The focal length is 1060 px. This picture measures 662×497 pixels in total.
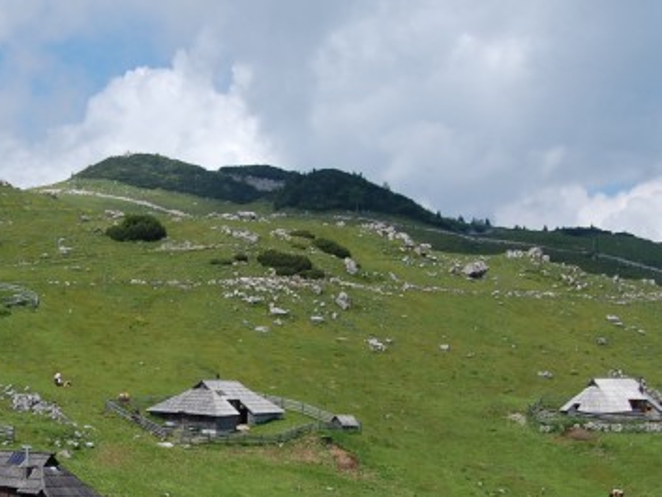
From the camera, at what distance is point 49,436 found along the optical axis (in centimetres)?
7326

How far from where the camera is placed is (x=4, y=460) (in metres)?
59.0

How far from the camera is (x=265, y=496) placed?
2747 inches

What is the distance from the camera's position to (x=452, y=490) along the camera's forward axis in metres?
78.2

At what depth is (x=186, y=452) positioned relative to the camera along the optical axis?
7653 centimetres

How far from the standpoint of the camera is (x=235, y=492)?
6940 centimetres

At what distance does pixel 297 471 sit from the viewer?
7662 cm

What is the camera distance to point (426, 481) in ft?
260
